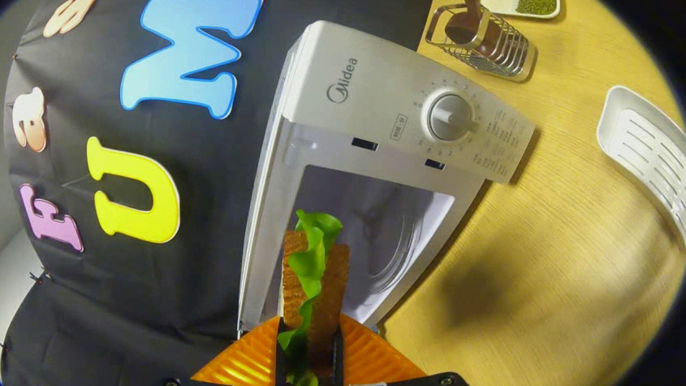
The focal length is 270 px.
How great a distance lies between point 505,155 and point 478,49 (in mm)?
132

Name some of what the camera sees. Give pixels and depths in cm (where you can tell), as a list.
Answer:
- wire rack (483, 44)
- white microwave (352, 97): 15.8 cm
- wooden table (556, 268)
- white tray (653, 158)

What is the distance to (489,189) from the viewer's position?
28.3 centimetres

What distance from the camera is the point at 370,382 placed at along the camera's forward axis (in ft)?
0.22

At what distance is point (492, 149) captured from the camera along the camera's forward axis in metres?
0.20

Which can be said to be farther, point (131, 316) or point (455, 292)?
point (131, 316)

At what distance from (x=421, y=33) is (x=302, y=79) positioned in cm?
48.9

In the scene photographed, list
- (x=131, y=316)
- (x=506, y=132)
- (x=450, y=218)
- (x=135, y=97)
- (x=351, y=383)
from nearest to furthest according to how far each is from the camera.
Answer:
(x=351, y=383) < (x=506, y=132) < (x=450, y=218) < (x=135, y=97) < (x=131, y=316)

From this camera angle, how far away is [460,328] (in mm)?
265

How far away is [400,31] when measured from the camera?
452mm

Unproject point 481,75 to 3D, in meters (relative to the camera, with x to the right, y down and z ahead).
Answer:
(0.201, -0.187, 0.295)

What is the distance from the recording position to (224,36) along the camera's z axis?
0.41 m

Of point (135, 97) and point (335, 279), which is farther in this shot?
point (135, 97)

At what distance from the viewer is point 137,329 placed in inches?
24.57

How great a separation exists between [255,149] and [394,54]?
0.45 meters

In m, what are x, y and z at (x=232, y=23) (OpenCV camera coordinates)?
(-0.206, -0.403, 0.396)

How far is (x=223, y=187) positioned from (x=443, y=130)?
52.4 cm

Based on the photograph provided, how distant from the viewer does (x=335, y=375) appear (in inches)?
2.84
